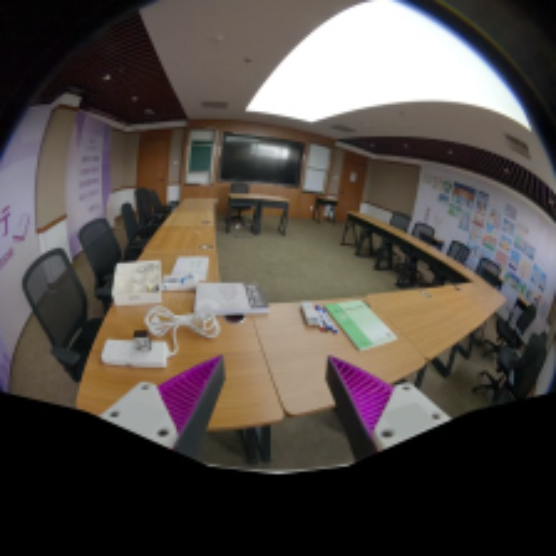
**Question:** What's the length of the vector from the wooden table located at [274, 348] to the white power strip located at [137, 353]? Answer in feet.
**Answer:** 1.4 ft.

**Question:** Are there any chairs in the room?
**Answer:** Yes, there are black chairs around the tables.

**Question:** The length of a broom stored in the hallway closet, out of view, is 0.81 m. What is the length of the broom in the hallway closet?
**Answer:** 0.81 m

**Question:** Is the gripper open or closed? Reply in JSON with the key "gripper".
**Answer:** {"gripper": "open"}

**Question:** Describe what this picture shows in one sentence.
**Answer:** A gripper with magenta-ridged fingers is held over wooden tables in a meeting room, with a few items on the tables, black chairs around them and a large dark screen on the far wall.

**Question:** depth from camera for the green booklet located at [366, 323]
Answer in feet.
**Answer:** 2.7 ft.

**Question:** Which sits further from the lens, the screen located at [261, 160] or the white box located at [137, 281]?
**Answer:** The screen.

